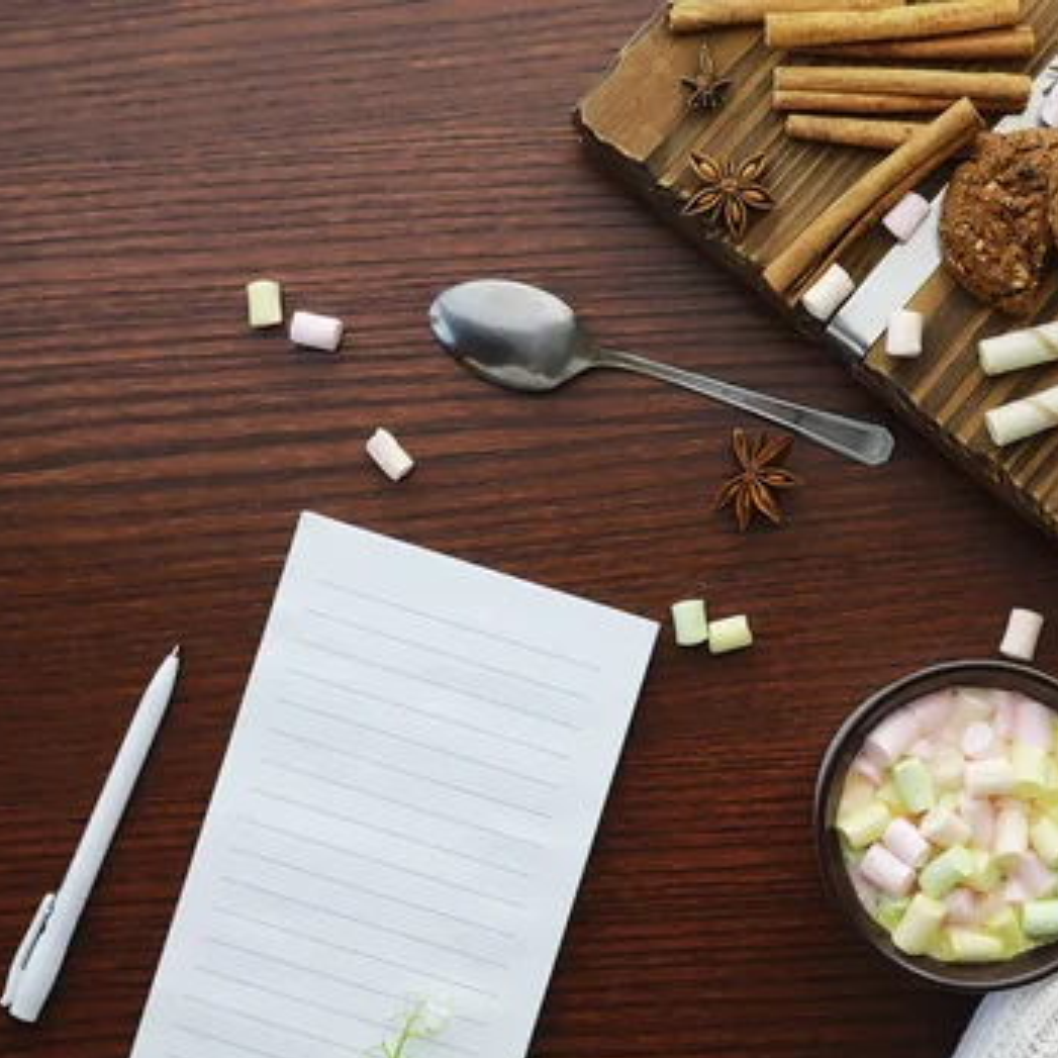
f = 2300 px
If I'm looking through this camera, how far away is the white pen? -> 76.7 cm.
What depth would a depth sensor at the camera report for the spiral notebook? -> 77.5 cm.
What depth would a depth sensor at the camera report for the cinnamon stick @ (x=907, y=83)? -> 75.5 cm.
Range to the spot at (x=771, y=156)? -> 76.2 cm.
